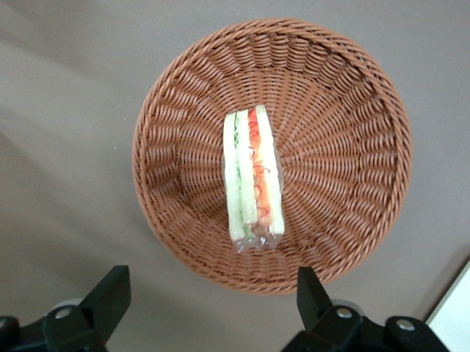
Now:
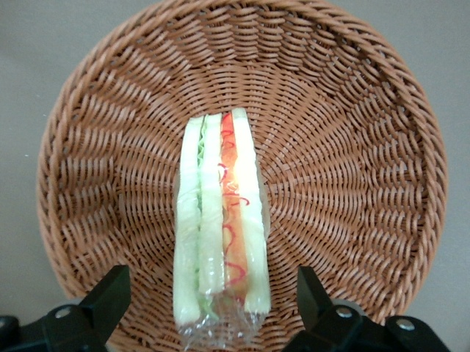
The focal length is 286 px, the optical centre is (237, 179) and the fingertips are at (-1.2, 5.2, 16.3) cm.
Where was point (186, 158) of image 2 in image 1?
[227, 143]
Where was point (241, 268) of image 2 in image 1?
[266, 209]
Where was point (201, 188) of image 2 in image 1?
[239, 163]
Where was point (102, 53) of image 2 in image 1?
[167, 78]
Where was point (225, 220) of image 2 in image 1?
[255, 182]
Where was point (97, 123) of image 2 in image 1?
[164, 123]
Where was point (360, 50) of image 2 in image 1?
[345, 58]
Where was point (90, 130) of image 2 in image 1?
[161, 129]
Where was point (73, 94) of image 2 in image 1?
[151, 107]
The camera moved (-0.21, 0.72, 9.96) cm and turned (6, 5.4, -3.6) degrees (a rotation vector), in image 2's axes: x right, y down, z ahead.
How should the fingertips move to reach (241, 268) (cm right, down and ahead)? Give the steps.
Match in image 1: (266, 209)
Lens distortion: small, but the point shifts too little to triangulate reliably
Estimated depth ≈ 14.0 cm
Right of the camera = (x - centre x) · depth / focal length = (241 - 237) · 14.0 / 286 = 0.2 cm
Down from the camera = (y - centre y) · depth / focal length = (268 - 179) · 14.0 / 286 = 4.4 cm
Offset = (right, down, depth) - fingertips = (0.2, 4.4, 14.0) - (-1.2, 5.2, 16.3) = (1.4, -0.8, -2.3) cm
If I closed now, would that point be between the fingertips? maybe
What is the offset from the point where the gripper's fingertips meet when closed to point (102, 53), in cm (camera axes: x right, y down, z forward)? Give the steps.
Match in image 1: (167, 78)
Lens distortion: small
With the camera's turn undone = (167, 78) rotated by (-6, -5.4, 3.6) degrees = (146, 103)
Parallax in y = 103 - 53 = 50 px
Pixels from centre = 103 - 179 = -76 px
Depth = (focal length · move down - pixels from centre · move ahead) / parallax = (286 · 0.72 - (-76) · 9.96) / 50 = (205.92 - (-756.96)) / 50 = 962.88 / 50 = 19.3 cm
Right of the camera = (x - centre x) · depth / focal length = (102 - 237) · 19.3 / 286 = -9.1 cm
Down from the camera = (y - centre y) · depth / focal length = (53 - 179) · 19.3 / 286 = -8.5 cm
Offset = (right, down, depth) - fingertips = (-9.1, -8.5, 19.3) - (-1.2, 5.2, 16.3) = (-7.9, -13.7, 3.0) cm
If I closed now, would that point be between the fingertips? no
